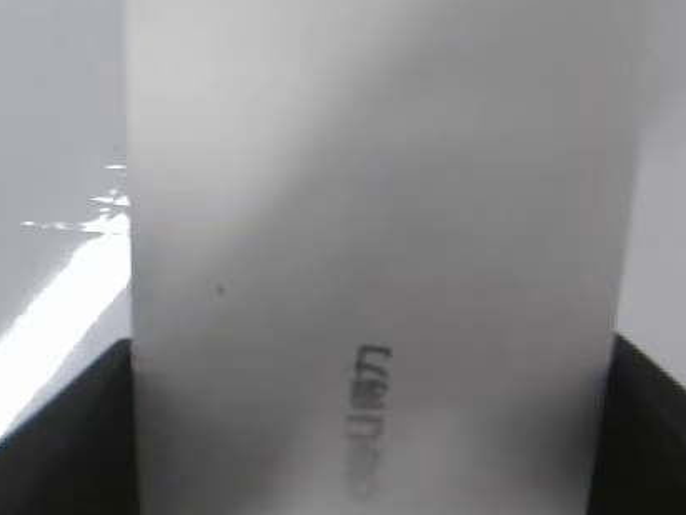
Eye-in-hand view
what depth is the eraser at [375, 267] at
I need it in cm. 10 cm
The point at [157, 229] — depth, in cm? 10 cm
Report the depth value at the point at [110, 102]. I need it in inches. 9 in
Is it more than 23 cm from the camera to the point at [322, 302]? No
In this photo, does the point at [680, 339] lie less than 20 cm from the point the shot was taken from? No
